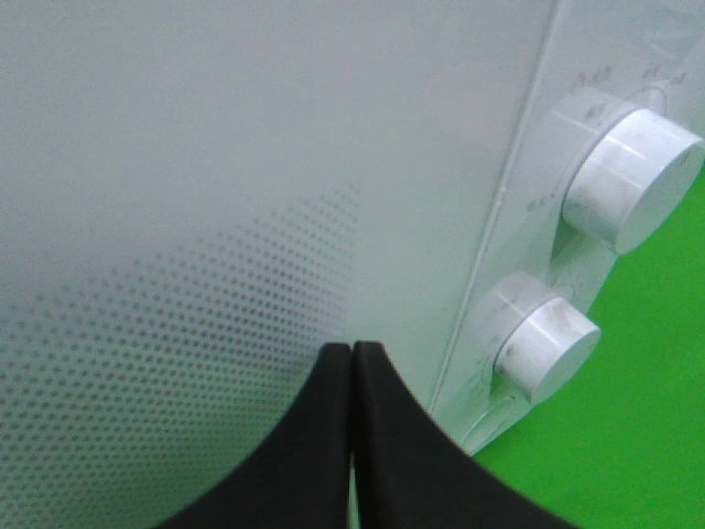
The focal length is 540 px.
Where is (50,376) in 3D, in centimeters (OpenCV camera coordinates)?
(-4.9, 2.2, 8.9)

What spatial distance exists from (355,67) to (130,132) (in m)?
0.041

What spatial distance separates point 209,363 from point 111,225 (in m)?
0.040

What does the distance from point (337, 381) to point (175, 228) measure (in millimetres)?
39

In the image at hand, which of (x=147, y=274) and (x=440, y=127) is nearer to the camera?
(x=147, y=274)

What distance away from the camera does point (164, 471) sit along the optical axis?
4.67 inches

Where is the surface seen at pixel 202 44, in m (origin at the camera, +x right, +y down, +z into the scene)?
(-0.021, -0.028, 0.079)

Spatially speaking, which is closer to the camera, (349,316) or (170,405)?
(170,405)

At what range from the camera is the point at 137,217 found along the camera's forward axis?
3.37 inches

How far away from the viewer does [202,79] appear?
0.268 ft

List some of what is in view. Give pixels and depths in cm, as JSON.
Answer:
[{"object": "microwave door", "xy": [219, 197], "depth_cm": 9.4}]

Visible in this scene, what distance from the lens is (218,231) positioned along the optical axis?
97 millimetres

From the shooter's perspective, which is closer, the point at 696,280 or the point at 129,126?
the point at 129,126

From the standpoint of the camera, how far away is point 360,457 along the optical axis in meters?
0.095

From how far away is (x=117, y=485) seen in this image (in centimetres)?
11.2

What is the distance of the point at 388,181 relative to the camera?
4.75 inches

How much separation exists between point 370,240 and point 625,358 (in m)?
0.275

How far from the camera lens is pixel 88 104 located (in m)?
0.074
